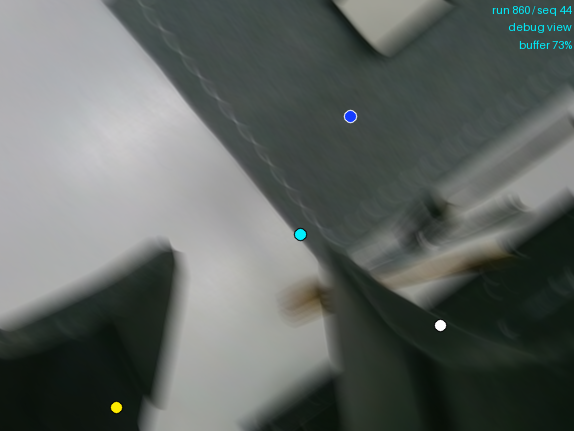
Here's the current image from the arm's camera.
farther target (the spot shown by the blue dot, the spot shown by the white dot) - the spot shown by the blue dot
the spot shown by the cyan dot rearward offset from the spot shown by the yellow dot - 287 mm
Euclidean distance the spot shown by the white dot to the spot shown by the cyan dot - 292 mm
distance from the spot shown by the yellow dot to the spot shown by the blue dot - 311 mm
